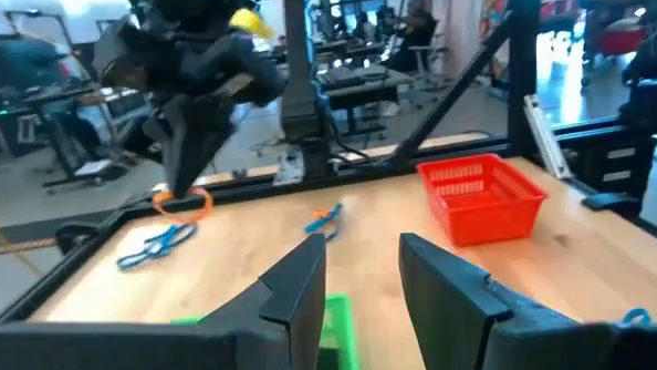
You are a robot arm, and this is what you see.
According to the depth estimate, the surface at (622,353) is 3.5 centimeters from the camera.
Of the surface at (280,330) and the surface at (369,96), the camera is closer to the surface at (280,330).
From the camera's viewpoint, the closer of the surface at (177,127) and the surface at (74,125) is the surface at (177,127).
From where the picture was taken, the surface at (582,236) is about 39.1 centimeters away.
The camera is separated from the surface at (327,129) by 62.4 centimeters.
